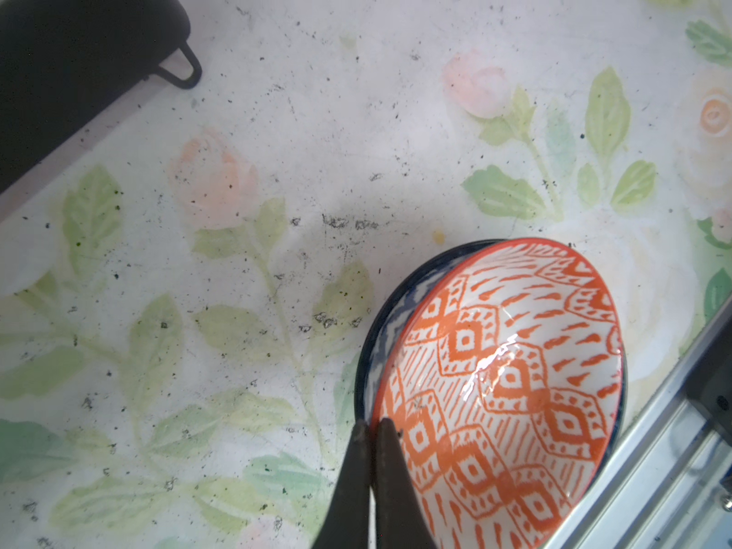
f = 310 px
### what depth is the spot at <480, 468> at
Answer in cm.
About 13.8 cm.

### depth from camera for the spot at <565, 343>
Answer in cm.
About 14.0 cm.

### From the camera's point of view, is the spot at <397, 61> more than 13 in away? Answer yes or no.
No.

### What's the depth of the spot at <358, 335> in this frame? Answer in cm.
About 17.8 cm.

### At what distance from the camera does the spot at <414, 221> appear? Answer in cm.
About 17.9 cm.

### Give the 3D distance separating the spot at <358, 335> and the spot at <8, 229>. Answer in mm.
About 185 mm.

